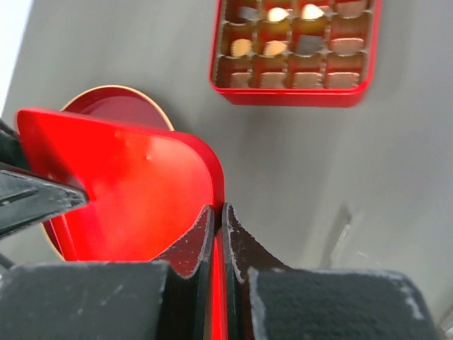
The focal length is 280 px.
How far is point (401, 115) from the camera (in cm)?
31.6
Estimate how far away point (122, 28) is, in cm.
47.3
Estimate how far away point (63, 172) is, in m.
0.231
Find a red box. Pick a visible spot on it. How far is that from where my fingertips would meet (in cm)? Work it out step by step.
Where the fingertips would meet: at (219, 210), depth ~ 14.9 cm
Red box: at (329, 70), depth ~ 33.7 cm
Ahead = object depth - fingertip depth = 33.7 - 14.9 = 18.8 cm
Right of the fingertips ~ 13.0 cm
Down from the fingertips ~ -14.5 cm
Straight-line distance = sqrt(ahead**2 + right**2 + down**2) = sqrt(18.8**2 + 13.0**2 + (-14.5)**2) = 27.1 cm
